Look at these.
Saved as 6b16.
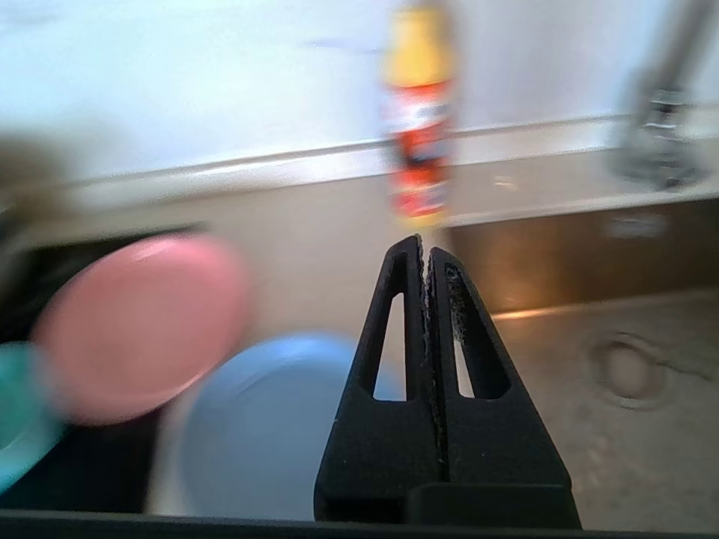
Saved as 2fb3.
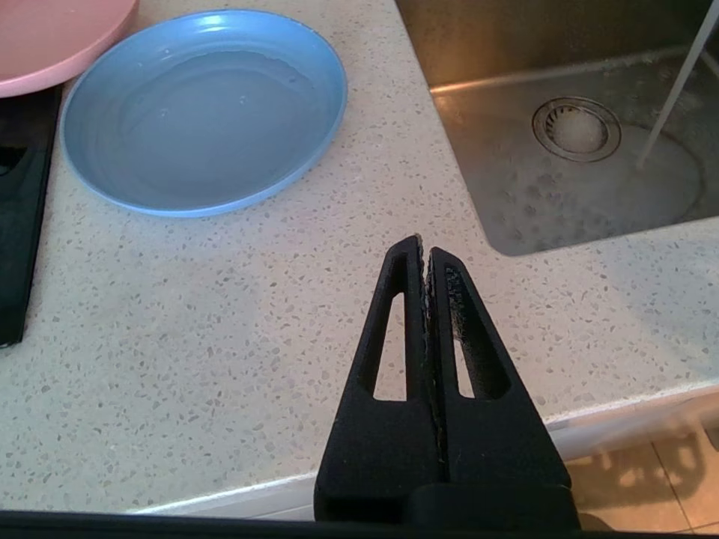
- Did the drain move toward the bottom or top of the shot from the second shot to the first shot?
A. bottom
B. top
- A
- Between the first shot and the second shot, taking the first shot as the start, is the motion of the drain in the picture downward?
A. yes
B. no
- B
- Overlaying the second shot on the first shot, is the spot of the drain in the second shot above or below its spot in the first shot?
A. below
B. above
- B
